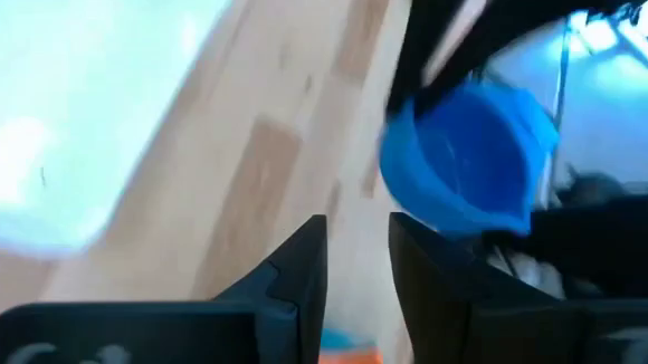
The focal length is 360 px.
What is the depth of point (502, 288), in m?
0.062
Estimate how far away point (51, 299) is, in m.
0.222
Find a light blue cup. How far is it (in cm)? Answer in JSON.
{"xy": [463, 155], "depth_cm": 16.7}
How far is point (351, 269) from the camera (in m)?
0.344
